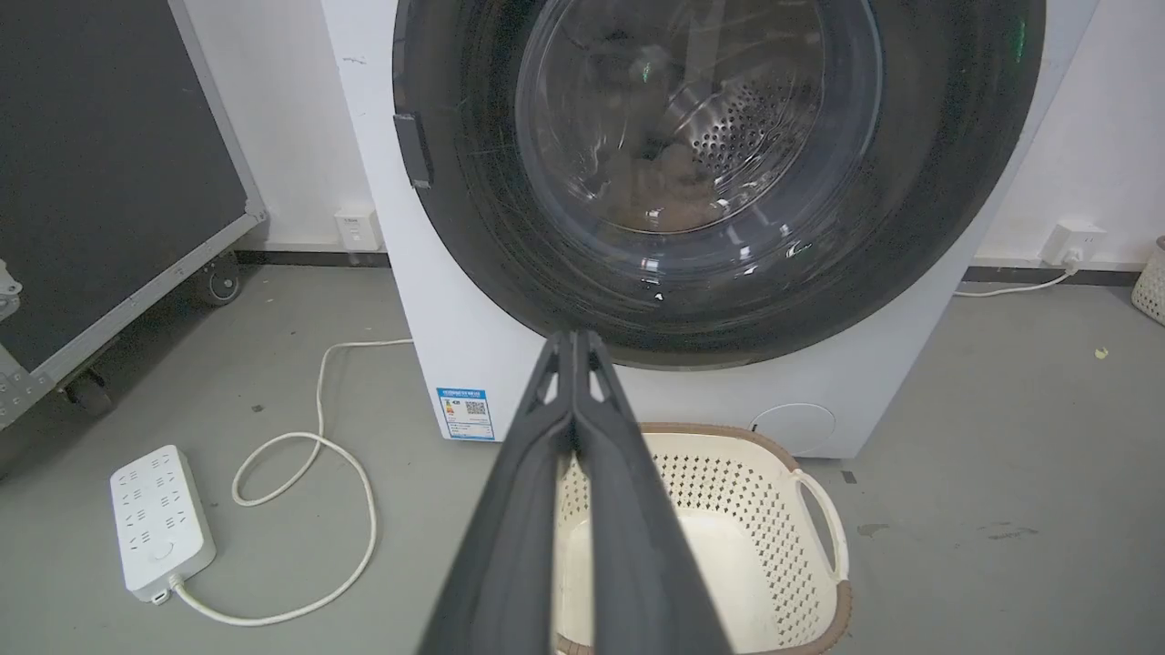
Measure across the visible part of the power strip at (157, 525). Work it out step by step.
True size ≈ 11.2 cm
Opposite edges: (118, 538), (203, 511)
Size in the image = √((203 - 118)² + (538 - 511)²) = 89 px
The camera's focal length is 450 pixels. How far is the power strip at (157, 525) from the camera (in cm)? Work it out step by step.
Distance from the camera = focal length × true size / size in the image = 450 × 11.2 / 89 = 56.6 cm
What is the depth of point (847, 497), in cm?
61.9
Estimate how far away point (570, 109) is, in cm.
41.2
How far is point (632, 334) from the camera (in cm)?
46.6
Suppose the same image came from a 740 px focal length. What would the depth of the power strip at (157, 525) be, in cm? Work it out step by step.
Distance from the camera = focal length × true size / size in the image = 740 × 11.2 / 89 = 93.1 cm
